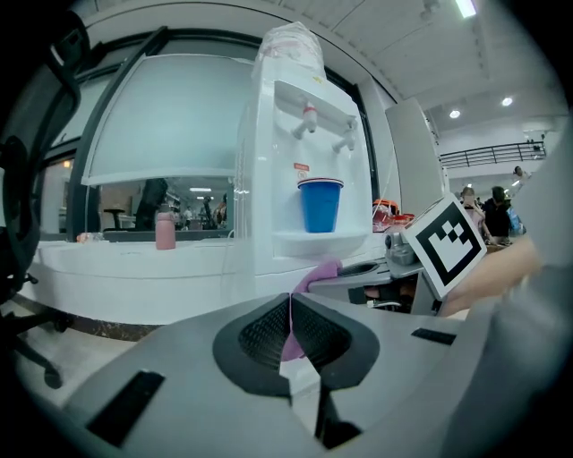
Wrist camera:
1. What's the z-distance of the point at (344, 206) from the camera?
11.4 inches.
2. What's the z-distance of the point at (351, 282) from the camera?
4.8 inches.
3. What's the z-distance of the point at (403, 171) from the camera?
41.3 inches.
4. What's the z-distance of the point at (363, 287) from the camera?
4.5 inches.
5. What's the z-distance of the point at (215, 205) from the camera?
34.3 inches.
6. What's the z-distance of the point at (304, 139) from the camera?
9.6 inches.
